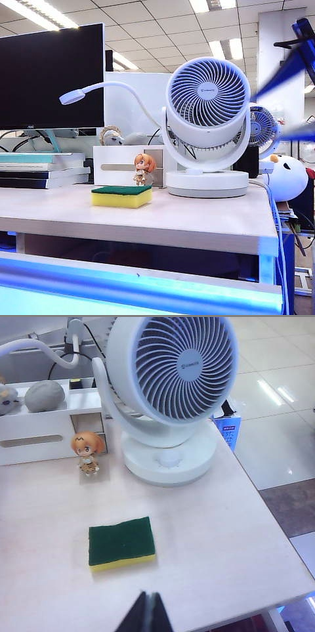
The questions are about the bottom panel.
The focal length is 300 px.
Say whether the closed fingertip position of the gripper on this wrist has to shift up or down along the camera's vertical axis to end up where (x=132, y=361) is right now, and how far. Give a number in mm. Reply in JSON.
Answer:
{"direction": "up", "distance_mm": 195}

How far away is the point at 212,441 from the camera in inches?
24.60

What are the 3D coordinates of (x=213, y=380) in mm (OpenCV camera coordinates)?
(93, -156, 488)

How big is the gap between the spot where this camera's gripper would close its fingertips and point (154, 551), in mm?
389

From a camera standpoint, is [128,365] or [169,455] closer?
[128,365]

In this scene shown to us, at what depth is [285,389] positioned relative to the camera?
228.8 centimetres

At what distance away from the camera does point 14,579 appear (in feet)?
1.580

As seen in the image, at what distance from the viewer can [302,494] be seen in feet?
5.098

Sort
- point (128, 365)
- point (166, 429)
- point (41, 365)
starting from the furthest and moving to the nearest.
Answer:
1. point (41, 365)
2. point (166, 429)
3. point (128, 365)

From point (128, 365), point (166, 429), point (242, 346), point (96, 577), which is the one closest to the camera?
point (128, 365)

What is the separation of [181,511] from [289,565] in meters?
0.207

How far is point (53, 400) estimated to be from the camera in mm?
581

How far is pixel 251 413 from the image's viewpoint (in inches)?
81.91

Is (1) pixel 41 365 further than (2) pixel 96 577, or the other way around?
(1) pixel 41 365

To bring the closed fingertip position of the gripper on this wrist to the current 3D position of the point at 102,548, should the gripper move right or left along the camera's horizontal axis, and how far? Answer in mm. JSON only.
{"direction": "left", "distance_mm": 84}

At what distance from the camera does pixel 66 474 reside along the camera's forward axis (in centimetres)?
63.7

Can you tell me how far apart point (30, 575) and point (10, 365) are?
46.6 centimetres

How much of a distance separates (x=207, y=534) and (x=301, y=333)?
330.6cm

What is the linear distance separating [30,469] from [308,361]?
2724 mm

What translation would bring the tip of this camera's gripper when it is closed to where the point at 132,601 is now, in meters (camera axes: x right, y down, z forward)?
(-0.035, 0.151, 0.354)

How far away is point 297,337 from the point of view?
117.36 inches

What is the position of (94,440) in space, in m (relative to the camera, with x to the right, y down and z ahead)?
(-0.119, -0.065, 0.579)

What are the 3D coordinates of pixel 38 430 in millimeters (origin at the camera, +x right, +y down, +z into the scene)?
(-234, -86, 611)

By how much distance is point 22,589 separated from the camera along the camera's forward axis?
470mm

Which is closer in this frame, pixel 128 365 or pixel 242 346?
pixel 128 365

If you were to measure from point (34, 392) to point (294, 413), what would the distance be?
1930 mm

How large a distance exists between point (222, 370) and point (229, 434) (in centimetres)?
100.4
